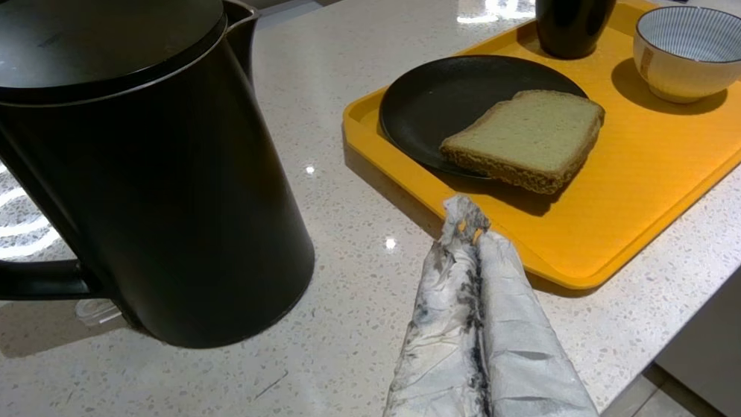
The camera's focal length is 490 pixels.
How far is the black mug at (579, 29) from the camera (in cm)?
53.5
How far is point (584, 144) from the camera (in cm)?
39.1
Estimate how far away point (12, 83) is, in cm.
18.8
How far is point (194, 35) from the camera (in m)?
0.211
